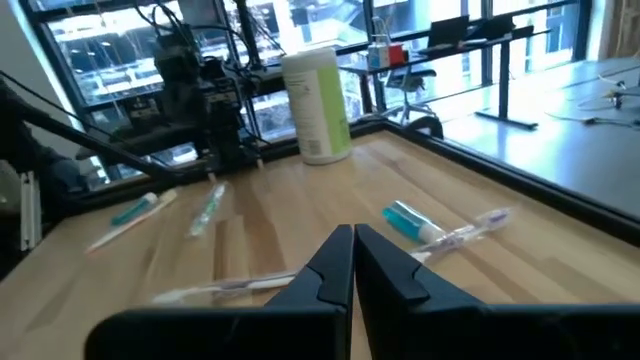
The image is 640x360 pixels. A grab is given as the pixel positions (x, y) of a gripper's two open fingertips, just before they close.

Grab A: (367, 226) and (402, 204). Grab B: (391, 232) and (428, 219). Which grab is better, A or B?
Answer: B

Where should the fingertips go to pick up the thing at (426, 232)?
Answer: [[380, 232], [441, 220]]

